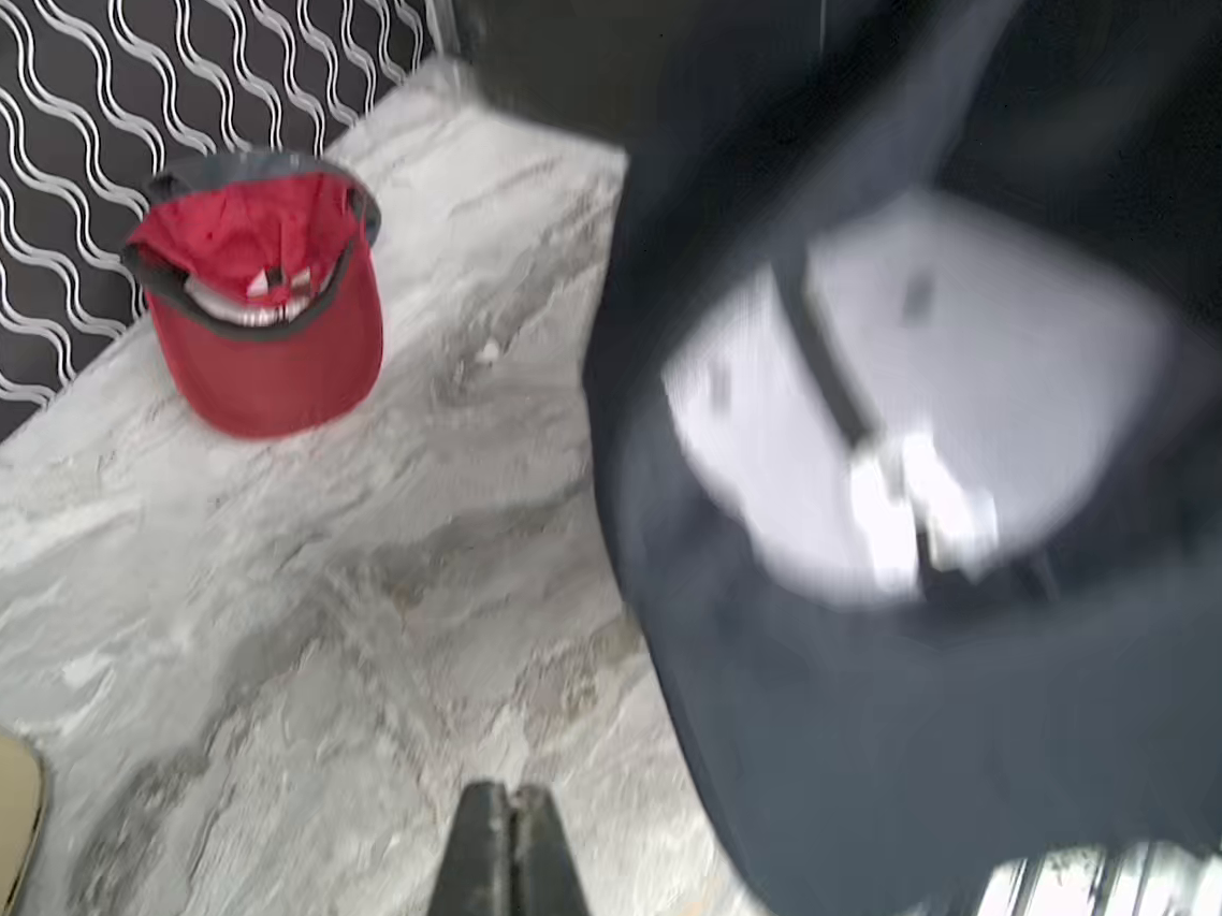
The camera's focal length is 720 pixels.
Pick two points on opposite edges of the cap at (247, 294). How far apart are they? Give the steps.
Physical size ≈ 16.3 cm
Endpoints: (150, 298), (377, 290)
Apparent size = √((377 - 150)² + (298 - 290)²) = 227 px
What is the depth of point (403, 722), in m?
0.44
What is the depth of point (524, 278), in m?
0.62
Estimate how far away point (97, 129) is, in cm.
59.2
